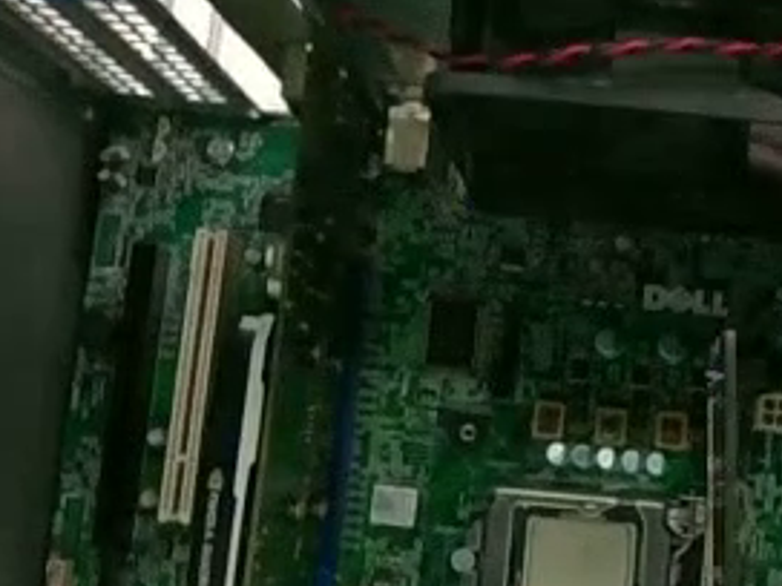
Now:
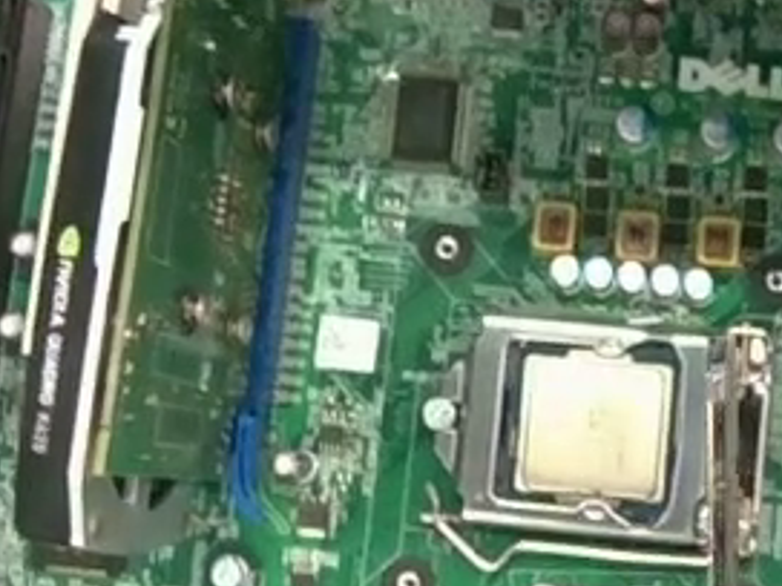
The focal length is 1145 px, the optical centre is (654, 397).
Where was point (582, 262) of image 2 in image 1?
[568, 447]
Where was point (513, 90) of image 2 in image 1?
[517, 310]
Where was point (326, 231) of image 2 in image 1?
[377, 419]
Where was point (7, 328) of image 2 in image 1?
[145, 501]
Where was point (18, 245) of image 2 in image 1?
[151, 438]
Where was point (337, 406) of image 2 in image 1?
[387, 553]
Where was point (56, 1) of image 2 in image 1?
[173, 244]
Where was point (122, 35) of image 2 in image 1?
[246, 324]
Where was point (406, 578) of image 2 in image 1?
out of view
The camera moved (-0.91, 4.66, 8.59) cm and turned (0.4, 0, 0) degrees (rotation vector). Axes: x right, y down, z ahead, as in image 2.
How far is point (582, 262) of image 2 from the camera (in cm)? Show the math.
Match in image 1: (568, 447)
Lens distortion: small
Corrected for the turn = (568, 447) rotated by (-0.4, 0, 0) degrees = (568, 455)
Parallax in y = 455 - 262 = 193 px
Pixels from centre = 455 - 397 = 58 px
Depth = (focal length * move down - pixels from centre * move ahead) / parallax = (1145 * 4.66 - 58 * 8.59) / 193 = (5335.7 - 498.22) / 193 = 4837.48 / 193 = 25.1 cm
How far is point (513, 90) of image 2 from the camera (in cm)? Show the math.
Match in image 1: (517, 310)
Lens distortion: small
Corrected for the turn = (517, 310) rotated by (-0.4, 0, 0) degrees = (517, 318)
Parallax in y = 318 - 90 = 228 px
Pixels from centre = 318 - 397 = -79 px
Depth = (focal length * move down - pixels from centre * move ahead) / parallax = (1145 * 4.66 - (-79) * 8.59) / 228 = (5335.7 - (-678.61)) / 228 = 6014.31 / 228 = 26.4 cm
